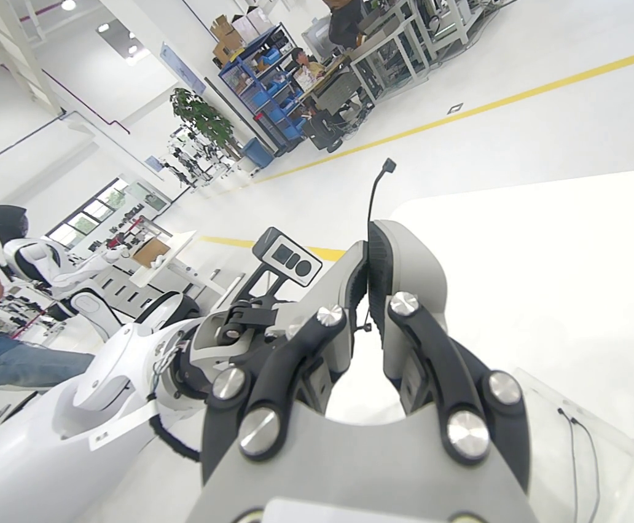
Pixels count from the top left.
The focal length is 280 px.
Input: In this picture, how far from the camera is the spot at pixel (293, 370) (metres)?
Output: 0.078
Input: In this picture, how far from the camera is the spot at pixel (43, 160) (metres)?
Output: 5.836
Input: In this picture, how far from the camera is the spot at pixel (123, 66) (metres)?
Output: 5.887
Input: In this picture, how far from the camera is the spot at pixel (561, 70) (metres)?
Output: 1.487
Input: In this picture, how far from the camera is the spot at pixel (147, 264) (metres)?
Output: 2.688
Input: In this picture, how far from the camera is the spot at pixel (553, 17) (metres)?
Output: 1.949
